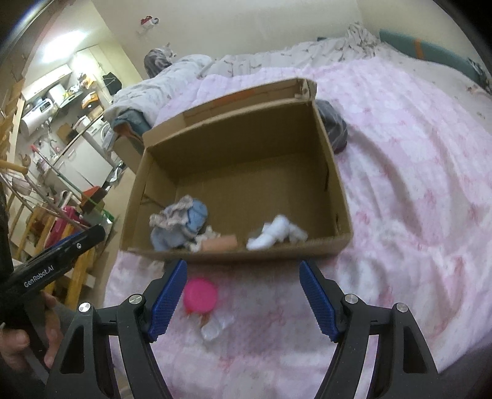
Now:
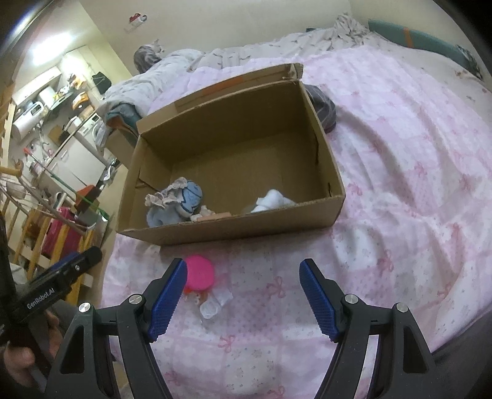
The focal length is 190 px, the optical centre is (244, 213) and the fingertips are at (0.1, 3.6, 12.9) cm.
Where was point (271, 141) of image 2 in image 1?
[280, 161]
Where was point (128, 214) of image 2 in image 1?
[131, 232]
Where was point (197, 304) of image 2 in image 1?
[198, 325]
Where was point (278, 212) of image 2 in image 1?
[283, 249]
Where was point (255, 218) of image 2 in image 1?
[260, 251]
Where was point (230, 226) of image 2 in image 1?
[235, 255]
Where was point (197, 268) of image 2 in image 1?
[199, 290]
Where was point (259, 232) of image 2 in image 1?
[263, 260]
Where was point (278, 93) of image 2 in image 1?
[289, 113]
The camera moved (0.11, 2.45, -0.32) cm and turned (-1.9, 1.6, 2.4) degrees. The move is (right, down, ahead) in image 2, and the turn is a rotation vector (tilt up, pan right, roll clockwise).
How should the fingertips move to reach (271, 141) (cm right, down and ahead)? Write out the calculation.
Match in image 1: (280, 161)
Lens distortion: too large to triangulate
Estimated depth ≈ 30.6 cm
Right of the camera ≈ 4.6 cm
Down from the camera ≈ -12.4 cm
Offset = (right, down, depth) - fingertips = (4.6, -12.4, 30.6) - (0.1, 3.6, 12.9) = (4.5, -16.0, 17.7) cm
Would the fingertips close on that exact spot? no
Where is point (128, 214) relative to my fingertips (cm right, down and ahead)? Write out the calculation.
Match in image 1: (131, 232)
Lens distortion: too large to triangulate
Estimated depth ≈ 24.6 cm
Right of the camera ≈ -17.5 cm
Down from the camera ≈ 0.3 cm
Offset = (right, down, depth) - fingertips = (-17.5, 0.3, 24.6) - (0.1, 3.6, 12.9) = (-17.6, -3.3, 11.7) cm
Would the fingertips close on that exact spot? no
